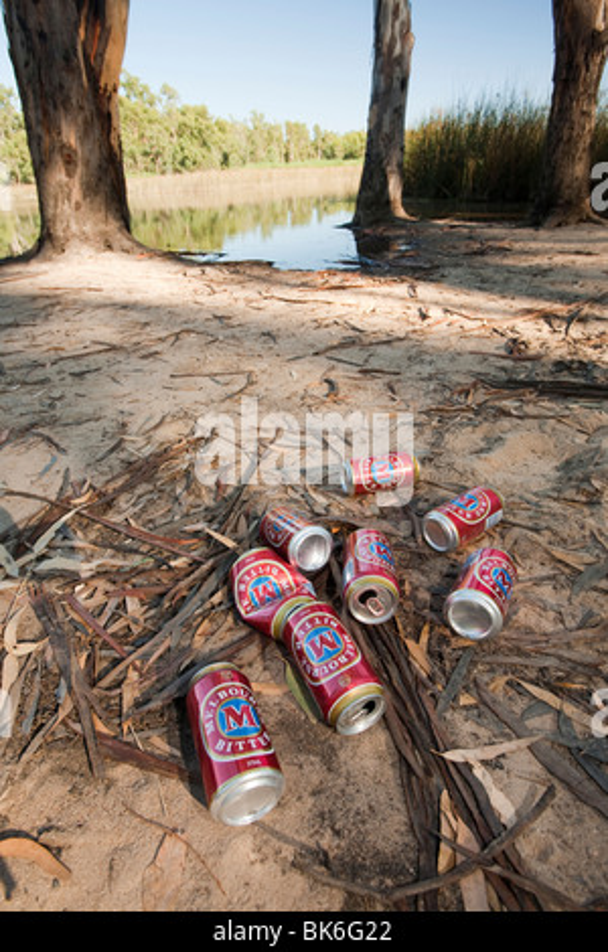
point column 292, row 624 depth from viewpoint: 0.565 m
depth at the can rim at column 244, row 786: 0.458 m
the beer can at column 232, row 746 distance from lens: 0.473 m
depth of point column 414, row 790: 0.483 m
